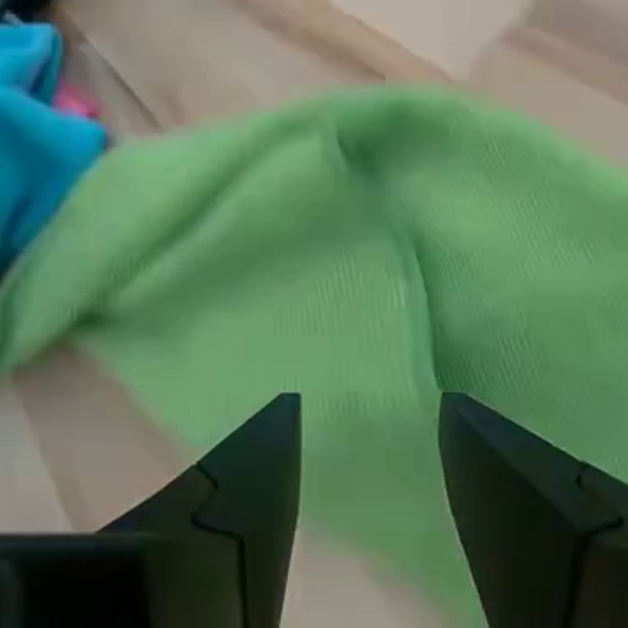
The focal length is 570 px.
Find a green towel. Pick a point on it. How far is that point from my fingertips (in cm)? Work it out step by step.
Where the fingertips would meet: pixel (381, 412), depth ≈ 10.9 cm
Green towel: pixel (367, 250), depth ≈ 20.2 cm
Forward = object depth - fingertip depth = 20.2 - 10.9 = 9.3 cm
Right of the fingertips ≈ 0.4 cm
Down from the fingertips ≈ -4.2 cm
Straight-line distance = sqrt(forward^2 + right^2 + down^2) = sqrt(9.3^2 + 0.4^2 + (-4.2)^2) = 10.2 cm
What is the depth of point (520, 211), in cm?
18.1
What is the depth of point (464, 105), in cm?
19.4
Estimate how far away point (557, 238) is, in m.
0.17
